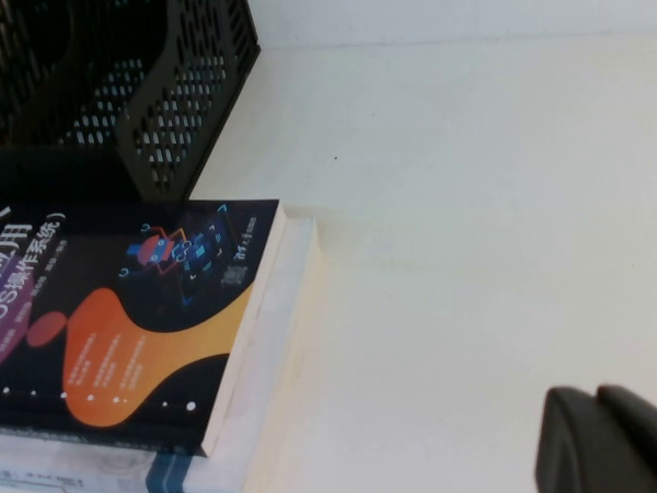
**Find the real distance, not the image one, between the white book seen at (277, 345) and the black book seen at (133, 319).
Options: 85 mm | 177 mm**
85 mm

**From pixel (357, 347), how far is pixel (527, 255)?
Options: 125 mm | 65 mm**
125 mm

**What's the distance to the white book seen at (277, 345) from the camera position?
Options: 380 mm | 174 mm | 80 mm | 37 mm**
380 mm

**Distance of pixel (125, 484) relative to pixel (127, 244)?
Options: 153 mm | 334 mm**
153 mm

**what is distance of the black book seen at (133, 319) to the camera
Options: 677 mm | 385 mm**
385 mm

